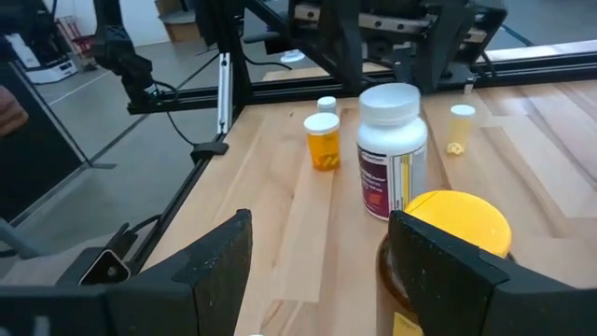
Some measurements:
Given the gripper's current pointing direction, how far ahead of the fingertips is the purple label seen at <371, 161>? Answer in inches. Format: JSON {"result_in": 6.8}
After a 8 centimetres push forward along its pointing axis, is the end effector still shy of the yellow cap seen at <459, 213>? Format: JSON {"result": false}
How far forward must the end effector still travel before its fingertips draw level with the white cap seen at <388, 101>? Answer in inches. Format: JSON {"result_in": 6.6}
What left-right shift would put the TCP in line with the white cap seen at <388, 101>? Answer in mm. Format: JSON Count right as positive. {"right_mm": 68}
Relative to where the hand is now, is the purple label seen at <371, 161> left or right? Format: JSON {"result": "right"}
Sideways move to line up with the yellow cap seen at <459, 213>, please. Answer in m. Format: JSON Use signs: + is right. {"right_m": 0.067}
